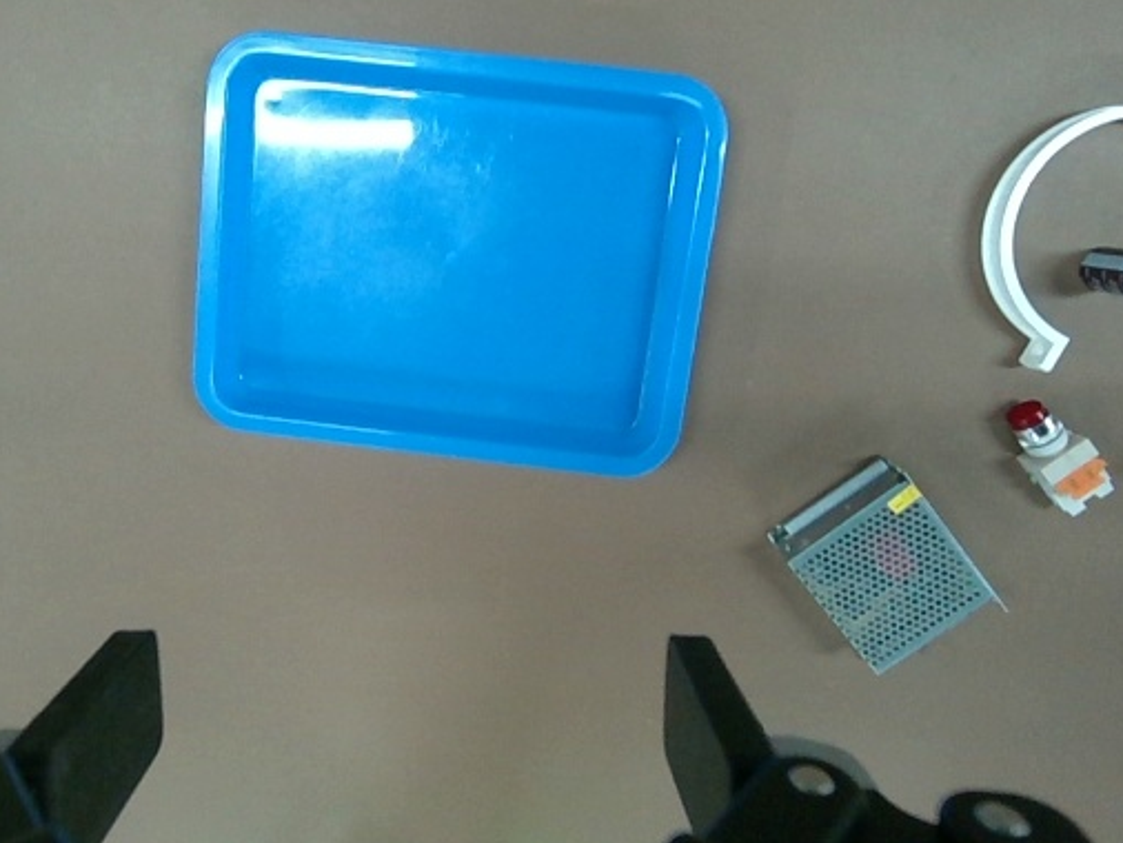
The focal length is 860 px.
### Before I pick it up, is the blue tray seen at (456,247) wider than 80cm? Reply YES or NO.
NO

